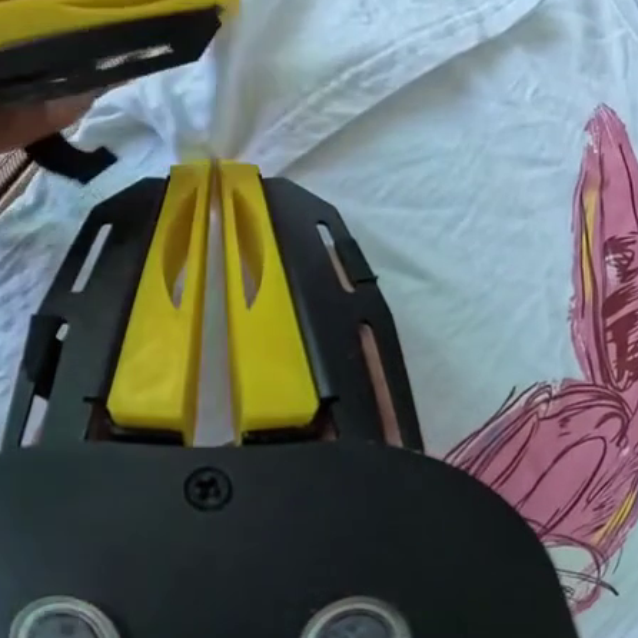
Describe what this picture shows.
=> A black and yellow gripper is held over a rumpled white cloth with a pink printed design, while part of another black and yellow device and a hand show at the upper left.
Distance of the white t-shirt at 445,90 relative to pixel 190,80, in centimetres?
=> about 12.1 cm
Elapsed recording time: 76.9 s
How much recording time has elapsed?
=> The elapsed recording time is 76.9 s.
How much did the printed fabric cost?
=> Can't tell from the photo.
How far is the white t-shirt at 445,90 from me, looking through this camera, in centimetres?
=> about 16.4 cm
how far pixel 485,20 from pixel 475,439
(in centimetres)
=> about 19.6 cm
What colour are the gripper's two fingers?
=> The gripper's fingers are yellow.
